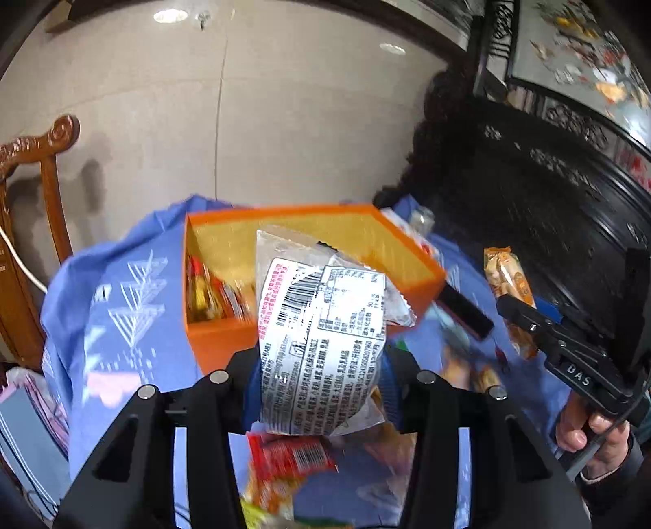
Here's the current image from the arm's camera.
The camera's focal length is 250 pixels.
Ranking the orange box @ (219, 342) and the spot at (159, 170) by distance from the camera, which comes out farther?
the spot at (159, 170)
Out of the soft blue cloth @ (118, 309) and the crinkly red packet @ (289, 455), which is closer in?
the crinkly red packet
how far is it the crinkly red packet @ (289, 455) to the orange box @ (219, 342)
130 mm
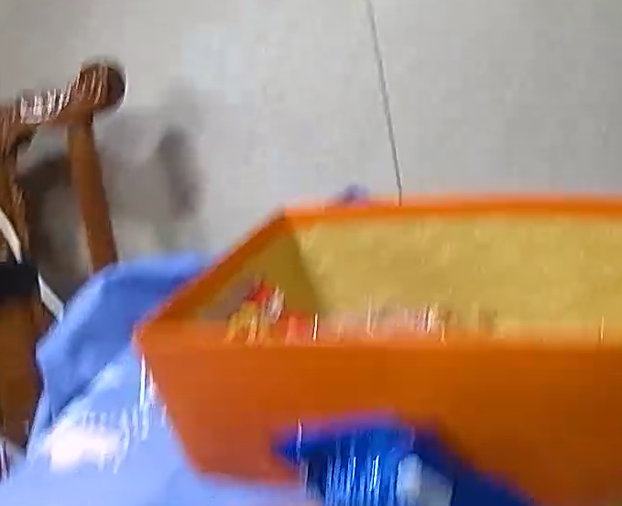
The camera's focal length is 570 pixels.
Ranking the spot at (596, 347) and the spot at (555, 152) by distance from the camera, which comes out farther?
the spot at (555, 152)
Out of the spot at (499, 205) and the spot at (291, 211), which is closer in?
the spot at (499, 205)
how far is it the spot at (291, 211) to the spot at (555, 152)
286 mm
